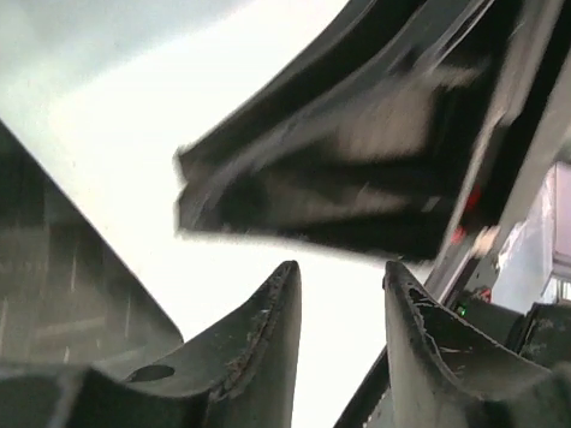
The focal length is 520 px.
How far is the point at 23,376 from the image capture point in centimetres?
3.5

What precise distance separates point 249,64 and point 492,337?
0.35 meters

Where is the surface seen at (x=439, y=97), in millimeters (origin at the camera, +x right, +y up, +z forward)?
(43, 32, 139)

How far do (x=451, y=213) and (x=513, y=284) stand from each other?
572 mm

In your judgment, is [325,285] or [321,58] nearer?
[321,58]

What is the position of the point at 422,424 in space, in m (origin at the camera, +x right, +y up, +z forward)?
(0.019, -0.030, 0.071)

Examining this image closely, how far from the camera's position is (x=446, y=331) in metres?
0.09

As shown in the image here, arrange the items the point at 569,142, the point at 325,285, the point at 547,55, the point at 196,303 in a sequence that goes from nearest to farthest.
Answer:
the point at 547,55 < the point at 569,142 < the point at 196,303 < the point at 325,285

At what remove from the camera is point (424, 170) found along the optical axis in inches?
5.99

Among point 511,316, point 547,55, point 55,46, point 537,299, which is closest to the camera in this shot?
point 547,55

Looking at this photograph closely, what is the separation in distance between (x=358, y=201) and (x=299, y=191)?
0.060ft

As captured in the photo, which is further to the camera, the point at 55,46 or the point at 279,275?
the point at 55,46

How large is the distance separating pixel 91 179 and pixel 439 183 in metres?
0.13

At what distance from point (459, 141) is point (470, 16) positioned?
1.44 inches

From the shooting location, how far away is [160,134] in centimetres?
22.3

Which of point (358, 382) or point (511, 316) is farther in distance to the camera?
point (511, 316)

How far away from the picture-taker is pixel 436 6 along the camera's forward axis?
12.6cm

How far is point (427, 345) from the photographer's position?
81 mm

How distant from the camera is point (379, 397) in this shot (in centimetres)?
43.6

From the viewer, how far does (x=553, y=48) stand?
0.12 m

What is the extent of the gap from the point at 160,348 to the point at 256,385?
174mm

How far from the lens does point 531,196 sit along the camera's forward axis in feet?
0.48

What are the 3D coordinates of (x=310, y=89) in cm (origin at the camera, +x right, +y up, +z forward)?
(0.8, 3.9, 16.1)
